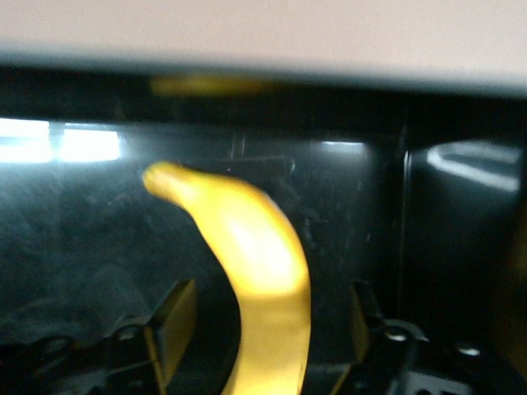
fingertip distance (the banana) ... 4 centimeters
